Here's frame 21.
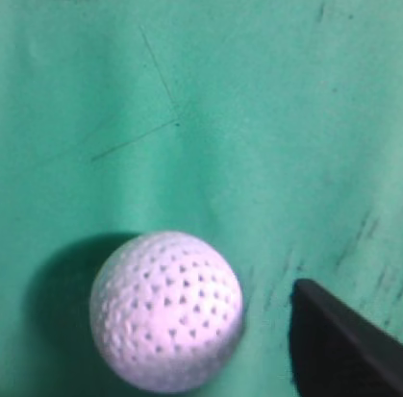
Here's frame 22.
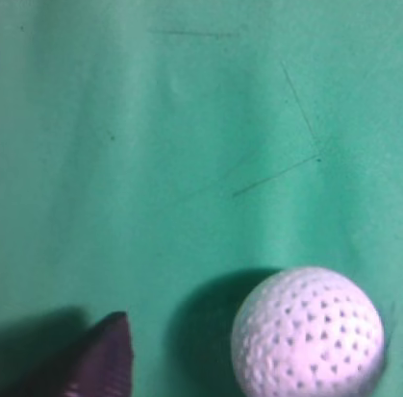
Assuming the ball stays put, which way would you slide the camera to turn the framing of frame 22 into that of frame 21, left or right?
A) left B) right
B
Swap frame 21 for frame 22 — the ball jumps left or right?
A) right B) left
A
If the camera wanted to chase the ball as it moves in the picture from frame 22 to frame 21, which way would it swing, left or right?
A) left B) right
A
